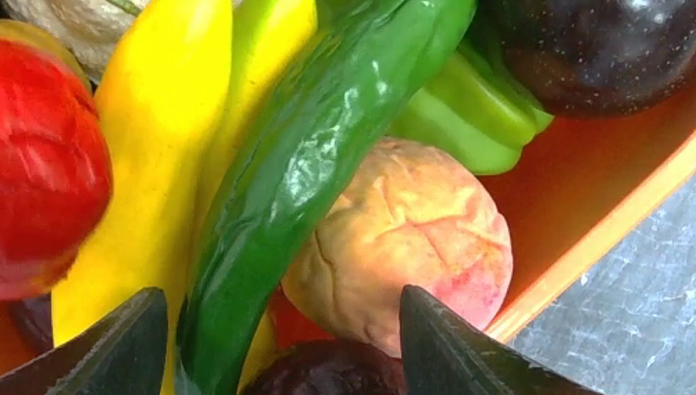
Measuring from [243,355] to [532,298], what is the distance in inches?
3.22

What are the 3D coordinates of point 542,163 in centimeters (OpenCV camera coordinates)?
(6.6, -1.1, 21.3)

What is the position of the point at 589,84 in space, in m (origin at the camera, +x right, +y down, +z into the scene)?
(0.057, -0.027, 0.150)

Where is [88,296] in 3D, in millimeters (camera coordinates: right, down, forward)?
(-66, 25, 146)

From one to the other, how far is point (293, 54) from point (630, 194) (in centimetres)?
9.5

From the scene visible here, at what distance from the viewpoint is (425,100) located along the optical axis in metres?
0.188

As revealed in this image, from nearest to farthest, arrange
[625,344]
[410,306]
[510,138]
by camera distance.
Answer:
[410,306] → [510,138] → [625,344]

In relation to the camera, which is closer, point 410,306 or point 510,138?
point 410,306

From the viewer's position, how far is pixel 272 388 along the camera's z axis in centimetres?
14.7

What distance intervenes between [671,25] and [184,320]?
0.129 meters

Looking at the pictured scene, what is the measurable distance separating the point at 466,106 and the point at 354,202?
51mm

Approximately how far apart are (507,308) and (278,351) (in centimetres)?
6.5

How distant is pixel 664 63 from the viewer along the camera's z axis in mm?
148

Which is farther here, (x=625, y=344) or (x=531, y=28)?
(x=625, y=344)

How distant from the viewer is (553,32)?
0.145 m

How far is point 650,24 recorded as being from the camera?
14.0 cm

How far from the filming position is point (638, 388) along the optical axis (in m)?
0.363

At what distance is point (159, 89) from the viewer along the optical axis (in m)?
0.139

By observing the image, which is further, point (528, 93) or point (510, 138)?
point (510, 138)

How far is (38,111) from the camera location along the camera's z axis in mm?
115

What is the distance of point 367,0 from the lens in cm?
15.0

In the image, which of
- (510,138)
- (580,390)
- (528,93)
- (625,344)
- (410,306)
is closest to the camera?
(580,390)

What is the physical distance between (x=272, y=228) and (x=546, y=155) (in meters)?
0.119
